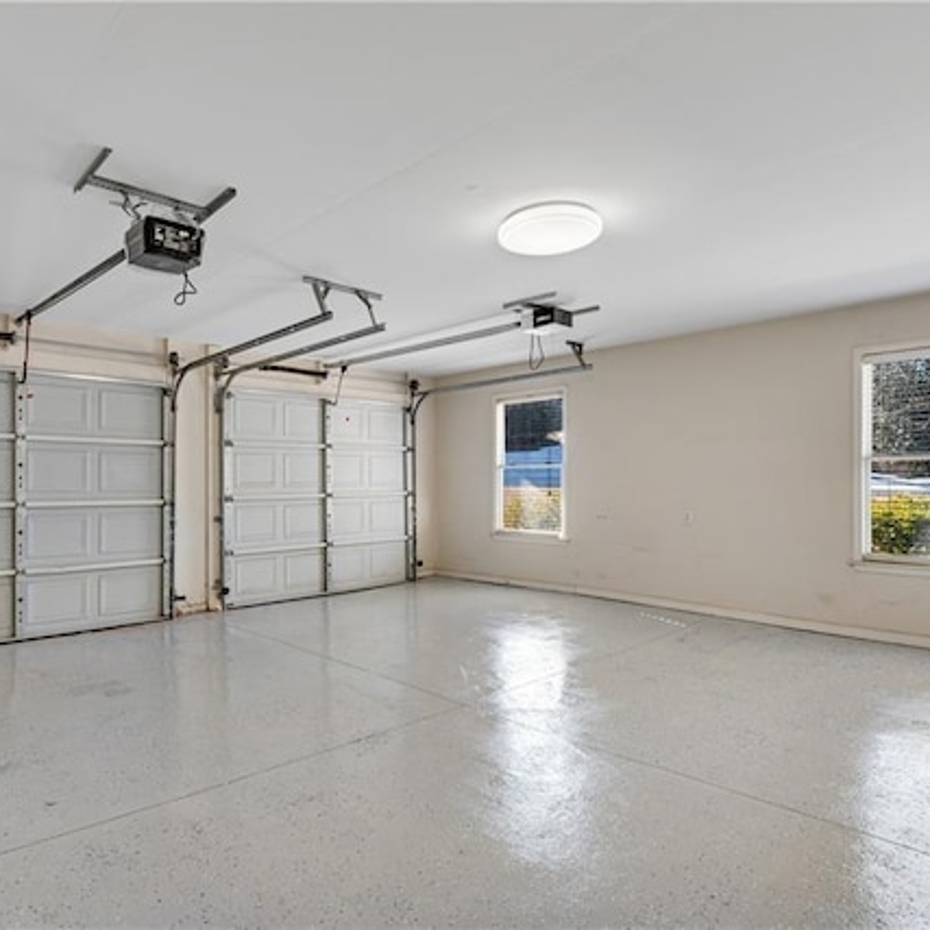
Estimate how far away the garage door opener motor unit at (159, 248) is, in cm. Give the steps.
Edges: (124, 244), (204, 244)
Actual size: about 33.7 cm
Size in the image = 204 - 124 = 80 px
Focal length: about 670 px
Distance = focal length * actual size / size in the image = 670 * 33.7 / 80 = 282.2 cm
